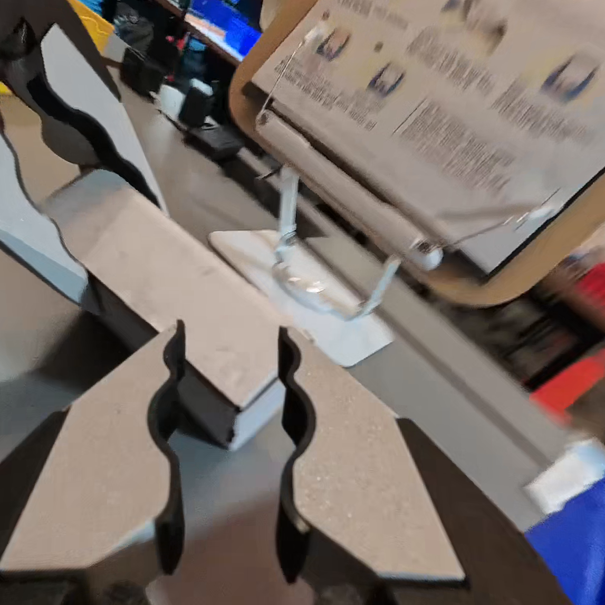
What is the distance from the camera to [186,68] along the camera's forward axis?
96.14 inches

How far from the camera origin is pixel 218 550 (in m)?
0.210

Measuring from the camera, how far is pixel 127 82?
79.3 cm

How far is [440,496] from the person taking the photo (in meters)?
0.075

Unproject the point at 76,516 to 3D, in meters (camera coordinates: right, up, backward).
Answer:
(-0.038, -0.035, -0.061)

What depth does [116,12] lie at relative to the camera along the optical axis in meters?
3.029

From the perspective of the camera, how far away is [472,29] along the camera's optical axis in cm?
40.4

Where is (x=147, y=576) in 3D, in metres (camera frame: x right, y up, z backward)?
(-0.026, -0.047, -0.063)

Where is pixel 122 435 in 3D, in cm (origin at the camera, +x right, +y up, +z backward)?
(-3.7, -2.7, -7.9)

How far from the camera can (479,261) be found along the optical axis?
0.368m

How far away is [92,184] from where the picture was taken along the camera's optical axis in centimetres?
22.2

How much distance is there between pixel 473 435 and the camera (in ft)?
1.627
